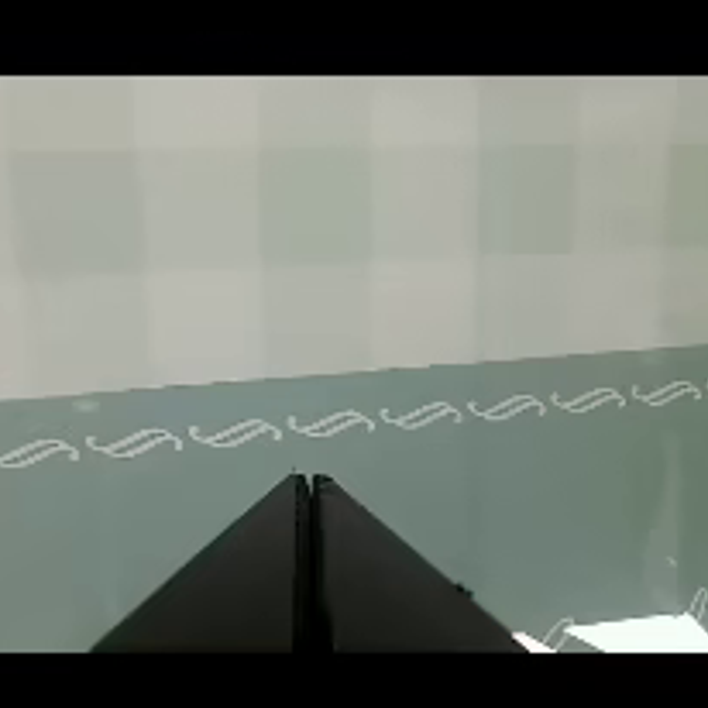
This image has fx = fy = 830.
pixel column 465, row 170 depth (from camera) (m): 0.294
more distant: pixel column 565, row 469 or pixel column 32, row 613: pixel column 565, row 469
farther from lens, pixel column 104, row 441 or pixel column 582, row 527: pixel column 582, row 527
